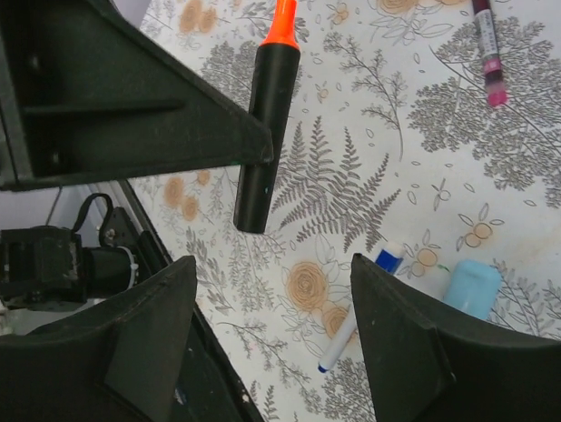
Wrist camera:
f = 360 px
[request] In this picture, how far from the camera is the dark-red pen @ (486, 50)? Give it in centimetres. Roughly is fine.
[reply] About 22 cm.
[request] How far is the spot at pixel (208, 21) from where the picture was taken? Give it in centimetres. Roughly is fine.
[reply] About 42 cm.
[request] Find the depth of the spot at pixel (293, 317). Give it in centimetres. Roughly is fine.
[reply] About 29 cm.
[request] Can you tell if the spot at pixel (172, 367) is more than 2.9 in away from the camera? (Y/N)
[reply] Y.
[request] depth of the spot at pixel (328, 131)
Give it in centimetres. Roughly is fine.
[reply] About 29 cm.
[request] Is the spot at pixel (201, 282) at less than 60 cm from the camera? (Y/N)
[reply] Y.
